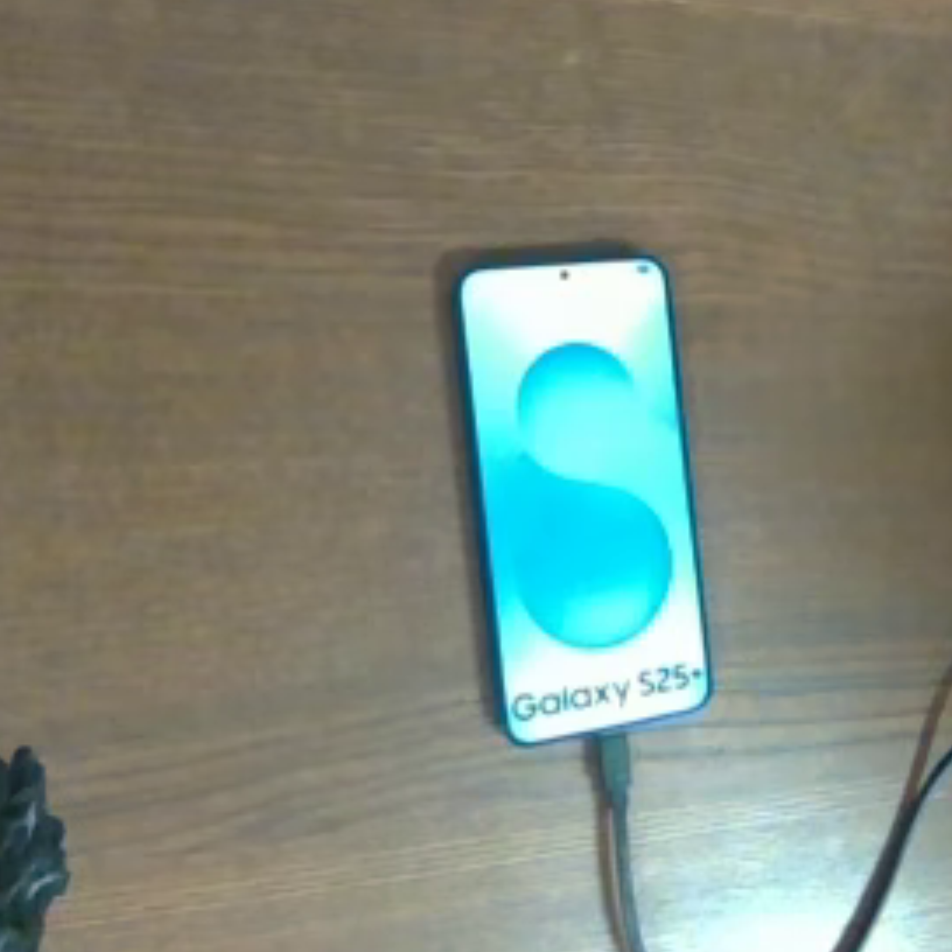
How long is the phone near (565, 320), as best you can tell?
(A) 8.2 centimetres
(B) 15.7 centimetres
Answer: B
Give me the width of the phone near (565, 320), please.
(A) 4.2 centimetres
(B) 13.7 centimetres
(C) 2.3 centimetres
(D) 7.6 centimetres
Answer: D
What's the depth of the phone near (565, 320) in this frame?
(A) 20.3 centimetres
(B) 10.8 centimetres
(C) 71.4 centimetres
(D) 38.0 centimetres
Answer: D
